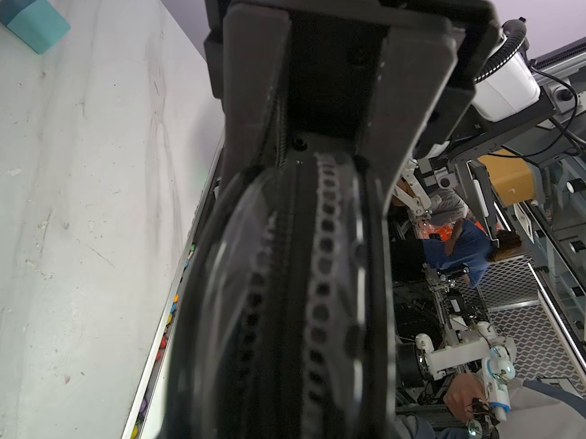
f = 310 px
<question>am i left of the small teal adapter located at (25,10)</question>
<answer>No.</answer>
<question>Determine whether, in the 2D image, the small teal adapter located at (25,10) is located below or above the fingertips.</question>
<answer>Above.</answer>
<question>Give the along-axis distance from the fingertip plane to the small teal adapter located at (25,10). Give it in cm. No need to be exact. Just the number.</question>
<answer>26</answer>
